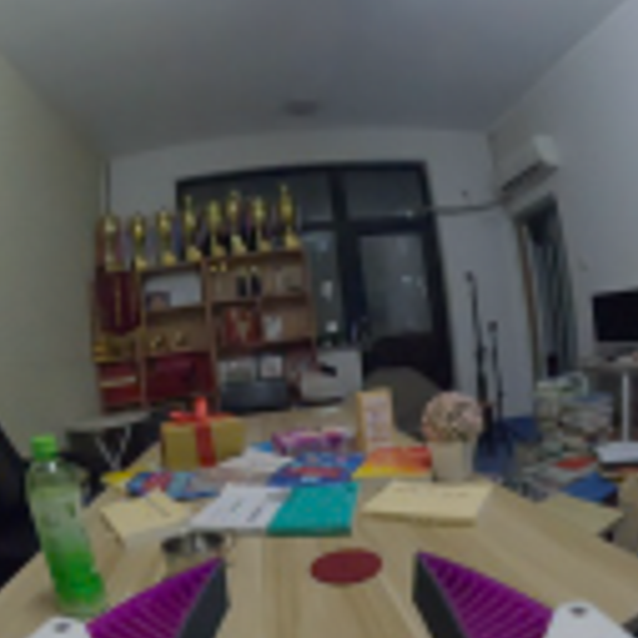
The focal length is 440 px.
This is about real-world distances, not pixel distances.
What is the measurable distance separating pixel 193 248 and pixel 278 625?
3.20m

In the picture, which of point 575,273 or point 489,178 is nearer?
point 575,273

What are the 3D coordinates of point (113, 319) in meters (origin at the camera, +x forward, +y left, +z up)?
(3.066, 1.548, 0.045)

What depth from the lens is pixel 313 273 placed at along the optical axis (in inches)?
145.36

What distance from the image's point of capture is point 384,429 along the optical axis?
1.03m

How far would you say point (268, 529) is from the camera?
584 mm

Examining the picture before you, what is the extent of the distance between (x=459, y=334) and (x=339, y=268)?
1.22 meters

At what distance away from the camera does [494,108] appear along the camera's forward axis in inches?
132.55

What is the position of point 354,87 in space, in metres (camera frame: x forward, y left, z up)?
(3.048, -0.264, 1.808)

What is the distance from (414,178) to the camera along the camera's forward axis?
3877 mm

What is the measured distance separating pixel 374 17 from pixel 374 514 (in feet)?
8.75

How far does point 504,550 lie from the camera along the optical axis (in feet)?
1.48

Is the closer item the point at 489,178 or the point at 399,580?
the point at 399,580

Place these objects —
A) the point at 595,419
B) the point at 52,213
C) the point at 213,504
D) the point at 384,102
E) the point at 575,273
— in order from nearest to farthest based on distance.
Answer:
the point at 213,504 < the point at 595,419 < the point at 52,213 < the point at 575,273 < the point at 384,102

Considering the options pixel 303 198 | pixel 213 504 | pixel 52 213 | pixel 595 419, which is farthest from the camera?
pixel 303 198

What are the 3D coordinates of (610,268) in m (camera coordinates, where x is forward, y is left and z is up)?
(2.447, -1.928, 0.416)

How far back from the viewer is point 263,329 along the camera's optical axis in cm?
330.5

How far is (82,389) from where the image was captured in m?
2.76

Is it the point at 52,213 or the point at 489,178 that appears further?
the point at 489,178

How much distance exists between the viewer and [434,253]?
151.24 inches

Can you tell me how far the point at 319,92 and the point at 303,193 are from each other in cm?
94.2

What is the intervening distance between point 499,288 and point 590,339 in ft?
3.95

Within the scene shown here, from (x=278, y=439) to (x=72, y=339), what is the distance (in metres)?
2.28
